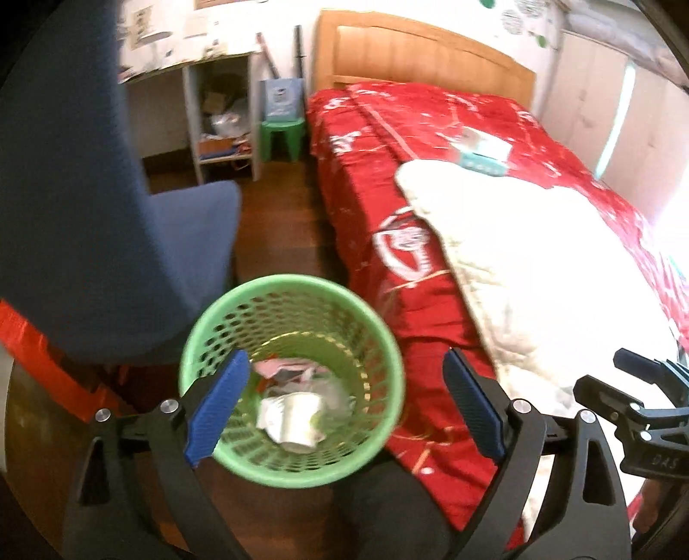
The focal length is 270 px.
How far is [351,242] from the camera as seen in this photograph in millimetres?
645

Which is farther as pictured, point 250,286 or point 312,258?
point 312,258

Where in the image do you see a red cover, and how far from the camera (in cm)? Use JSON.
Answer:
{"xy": [387, 150], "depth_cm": 67.5}

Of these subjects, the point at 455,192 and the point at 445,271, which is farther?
the point at 455,192

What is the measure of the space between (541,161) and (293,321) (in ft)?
4.344

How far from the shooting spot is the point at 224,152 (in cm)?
127.7

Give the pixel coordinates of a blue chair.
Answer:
(86,215)

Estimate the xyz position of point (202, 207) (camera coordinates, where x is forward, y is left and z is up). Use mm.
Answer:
(492, 305, 149)

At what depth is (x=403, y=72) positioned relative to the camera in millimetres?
1313

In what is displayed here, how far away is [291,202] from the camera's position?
130.0 centimetres

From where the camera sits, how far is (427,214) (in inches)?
17.20

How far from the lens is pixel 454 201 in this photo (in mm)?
424

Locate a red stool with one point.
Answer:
[47, 370]

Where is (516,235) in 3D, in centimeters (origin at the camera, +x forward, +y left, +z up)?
(35.5, -26.9, 6.7)

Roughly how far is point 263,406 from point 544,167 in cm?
132.5

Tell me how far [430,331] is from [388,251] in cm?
17.0

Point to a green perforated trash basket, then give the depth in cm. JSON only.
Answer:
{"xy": [379, 344], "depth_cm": 32.4}

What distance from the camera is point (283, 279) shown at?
351 mm

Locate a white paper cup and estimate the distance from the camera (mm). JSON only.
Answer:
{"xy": [297, 415], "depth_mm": 395}

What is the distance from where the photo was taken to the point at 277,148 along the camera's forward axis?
156.2 centimetres

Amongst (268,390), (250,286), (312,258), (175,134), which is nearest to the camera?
(250,286)

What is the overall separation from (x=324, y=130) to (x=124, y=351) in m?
0.990
